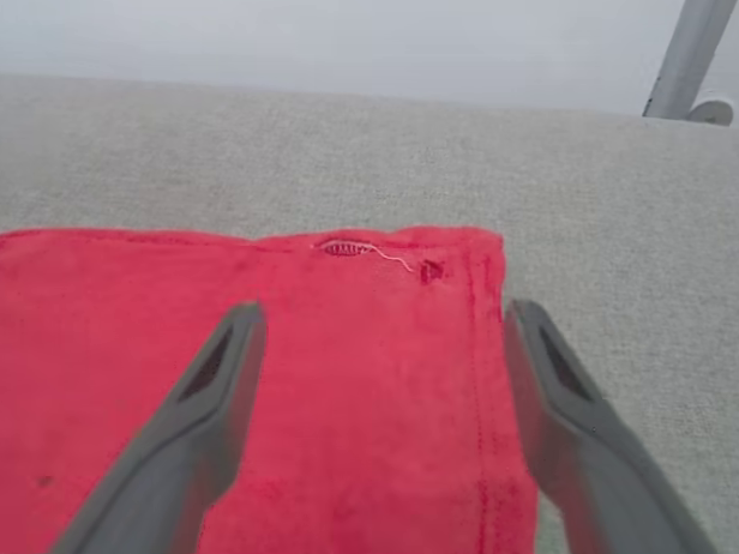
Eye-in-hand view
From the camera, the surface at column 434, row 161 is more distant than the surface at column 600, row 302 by 2.5 inches.
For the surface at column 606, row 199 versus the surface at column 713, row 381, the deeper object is the surface at column 606, row 199.
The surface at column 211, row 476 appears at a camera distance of 3.2 inches.
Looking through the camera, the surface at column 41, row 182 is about 11.9 inches away.
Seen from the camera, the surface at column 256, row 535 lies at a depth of 7.6 inches.
